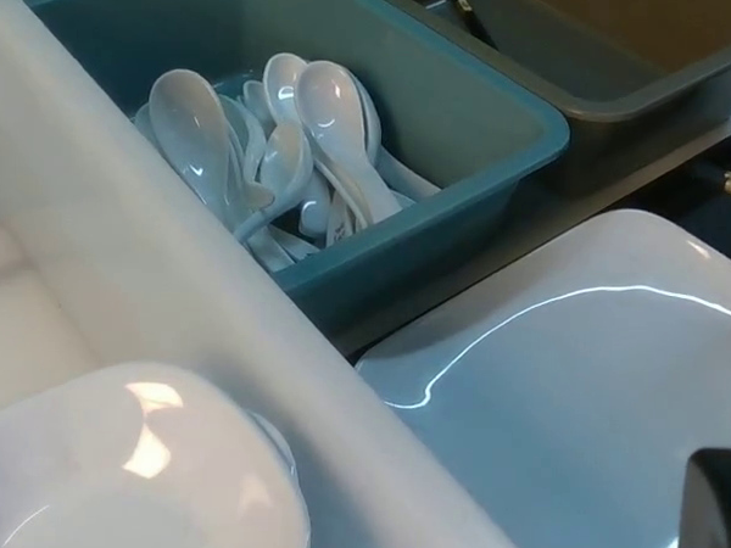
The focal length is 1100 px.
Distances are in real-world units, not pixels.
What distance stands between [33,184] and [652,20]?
1.518ft

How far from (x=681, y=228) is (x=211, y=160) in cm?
26.7

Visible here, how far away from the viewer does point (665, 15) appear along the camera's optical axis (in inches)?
30.77

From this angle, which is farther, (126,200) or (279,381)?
(126,200)

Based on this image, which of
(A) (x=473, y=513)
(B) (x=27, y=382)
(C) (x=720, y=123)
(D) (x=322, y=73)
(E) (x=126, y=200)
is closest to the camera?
(A) (x=473, y=513)

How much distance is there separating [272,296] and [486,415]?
0.593ft

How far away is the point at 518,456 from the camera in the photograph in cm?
52.9

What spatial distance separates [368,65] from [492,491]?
0.964 ft

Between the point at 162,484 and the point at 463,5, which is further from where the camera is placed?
the point at 463,5

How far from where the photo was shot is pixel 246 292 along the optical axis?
406mm

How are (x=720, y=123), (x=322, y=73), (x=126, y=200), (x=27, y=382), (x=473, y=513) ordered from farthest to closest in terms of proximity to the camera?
(x=720, y=123), (x=322, y=73), (x=27, y=382), (x=126, y=200), (x=473, y=513)

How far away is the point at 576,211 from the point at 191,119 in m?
0.238

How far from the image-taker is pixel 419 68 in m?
0.651

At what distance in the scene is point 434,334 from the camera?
574mm

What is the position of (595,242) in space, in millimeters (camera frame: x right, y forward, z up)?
(129, 618, 18)

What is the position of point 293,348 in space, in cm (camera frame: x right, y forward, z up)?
(-2.5, 38.6, -2.6)

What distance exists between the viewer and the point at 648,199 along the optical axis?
2.200 feet

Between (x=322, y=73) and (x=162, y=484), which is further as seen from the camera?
(x=322, y=73)

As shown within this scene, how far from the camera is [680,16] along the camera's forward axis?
77.1cm

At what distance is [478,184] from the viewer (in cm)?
54.6

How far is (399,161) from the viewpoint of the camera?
0.669 meters

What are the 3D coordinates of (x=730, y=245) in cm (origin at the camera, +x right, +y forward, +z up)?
(21.4, 64.8, 1.7)

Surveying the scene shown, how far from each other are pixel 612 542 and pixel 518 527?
4.2 cm
